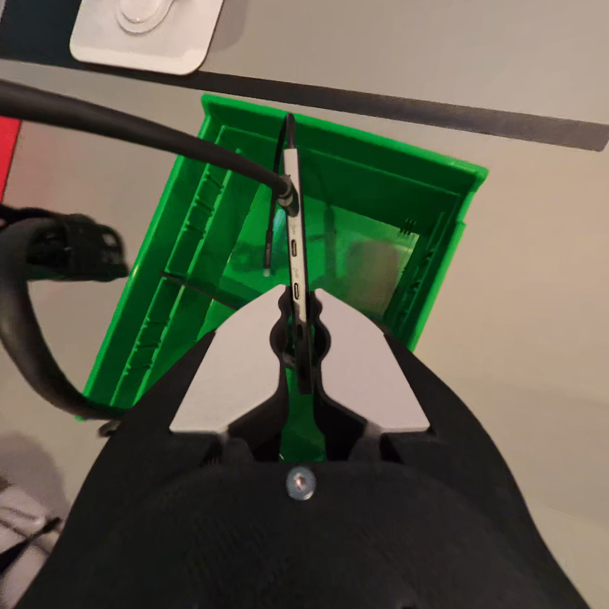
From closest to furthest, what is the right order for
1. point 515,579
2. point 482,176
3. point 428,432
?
point 515,579, point 428,432, point 482,176

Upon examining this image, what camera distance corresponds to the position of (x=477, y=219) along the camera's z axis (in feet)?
0.801

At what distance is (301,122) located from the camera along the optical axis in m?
0.180

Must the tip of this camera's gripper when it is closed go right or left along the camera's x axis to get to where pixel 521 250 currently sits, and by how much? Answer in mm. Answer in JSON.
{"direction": "right", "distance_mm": 200}

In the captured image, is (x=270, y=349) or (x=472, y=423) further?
(x=270, y=349)

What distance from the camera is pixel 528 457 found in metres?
0.225

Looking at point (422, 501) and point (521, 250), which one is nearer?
point (422, 501)

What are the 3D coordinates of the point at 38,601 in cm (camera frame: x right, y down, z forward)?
(-4.1, 4.6, 4.0)

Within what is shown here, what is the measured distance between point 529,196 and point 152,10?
49.5 cm

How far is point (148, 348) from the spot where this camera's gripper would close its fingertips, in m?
0.182

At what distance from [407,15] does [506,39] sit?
0.102m

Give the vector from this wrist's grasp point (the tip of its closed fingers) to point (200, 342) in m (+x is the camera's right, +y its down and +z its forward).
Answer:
(-0.036, 0.020, -0.054)

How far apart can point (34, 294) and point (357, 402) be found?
0.493 meters

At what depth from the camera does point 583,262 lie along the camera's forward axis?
0.224m

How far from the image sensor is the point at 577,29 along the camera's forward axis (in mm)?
234

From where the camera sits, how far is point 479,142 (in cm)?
24.7

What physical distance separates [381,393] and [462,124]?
301mm

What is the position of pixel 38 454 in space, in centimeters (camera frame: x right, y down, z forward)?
(-35.9, 20.2, 34.5)

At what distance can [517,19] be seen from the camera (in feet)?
0.803

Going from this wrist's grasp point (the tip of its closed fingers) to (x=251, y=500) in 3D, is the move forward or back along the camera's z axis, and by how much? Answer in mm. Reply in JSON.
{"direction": "back", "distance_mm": 98}

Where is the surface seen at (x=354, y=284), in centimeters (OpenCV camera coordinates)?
(5.1, -2.0, 26.3)

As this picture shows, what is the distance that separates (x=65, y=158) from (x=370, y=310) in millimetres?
467

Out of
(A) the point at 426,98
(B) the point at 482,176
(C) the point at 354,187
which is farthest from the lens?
(A) the point at 426,98

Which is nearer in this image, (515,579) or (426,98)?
(515,579)

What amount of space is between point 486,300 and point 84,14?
0.639 meters

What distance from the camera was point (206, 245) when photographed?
0.835 ft

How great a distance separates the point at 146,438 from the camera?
62 millimetres
